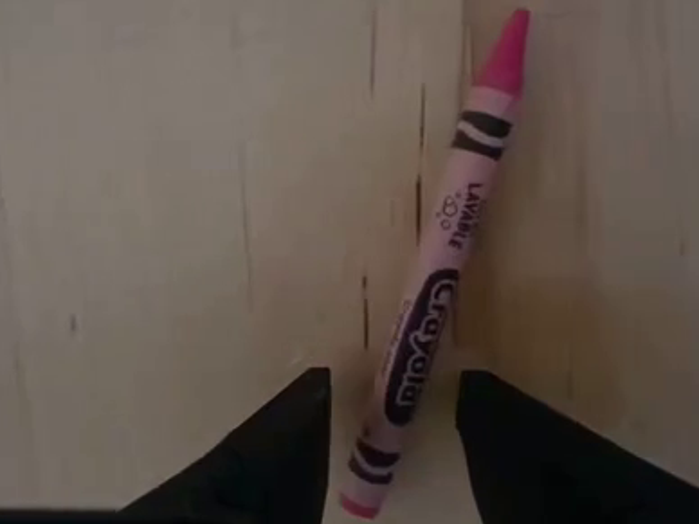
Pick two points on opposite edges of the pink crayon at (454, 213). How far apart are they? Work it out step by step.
Real size ≈ 8.6 cm
Edge pixels: (352, 514), (523, 11)
Size in pixels = sqrt((523 - 352)^2 + (514 - 11)^2) = 531 px
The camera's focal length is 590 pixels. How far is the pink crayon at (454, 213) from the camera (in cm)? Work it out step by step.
Depth = focal length * real size / size in pixels = 590 * 8.6 / 531 = 9.6 cm
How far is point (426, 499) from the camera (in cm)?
10.4
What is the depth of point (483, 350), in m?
0.099
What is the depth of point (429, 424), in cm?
10.2
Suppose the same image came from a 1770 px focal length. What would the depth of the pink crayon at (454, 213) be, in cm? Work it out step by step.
Depth = focal length * real size / size in pixels = 1770 * 8.6 / 531 = 28.7 cm
